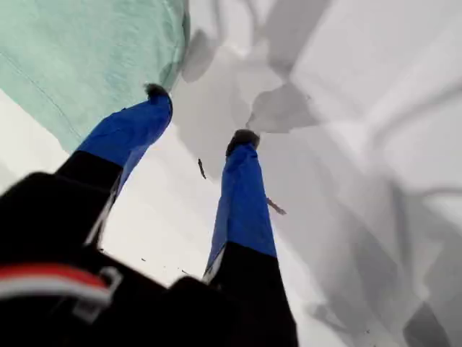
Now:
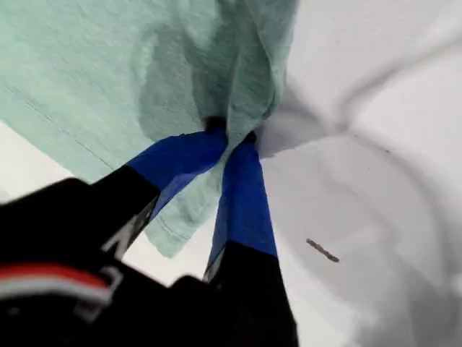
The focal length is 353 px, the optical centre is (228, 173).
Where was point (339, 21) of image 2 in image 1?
out of view
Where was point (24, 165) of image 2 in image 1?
[30, 144]
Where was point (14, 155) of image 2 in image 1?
[21, 134]
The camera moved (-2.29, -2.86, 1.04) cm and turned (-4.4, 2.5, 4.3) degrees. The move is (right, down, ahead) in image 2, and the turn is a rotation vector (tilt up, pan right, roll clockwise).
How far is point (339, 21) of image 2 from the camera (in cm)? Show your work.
Same point in image 1: out of view, so can't triangulate
Depth by eye ≈ 13.0 cm
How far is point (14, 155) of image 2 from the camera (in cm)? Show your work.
Same point in image 1: (21, 134)
Lens distortion: small
Corrected for the turn = (21, 134) rotated by (4.4, -2.5, -4.3) degrees = (-6, 122)
Parallax in y = 122 - 155 = -33 px
Pixels from centre = 122 - 173 = -51 px
Depth = (focal length × move down - pixels from centre × move ahead) / parallax = (353 × (-2.86) - (-51) × 1.04) / (-33) = (-1009.58 - (-53.04)) / (-33) = -956.54 / (-33) = 29.0 cm
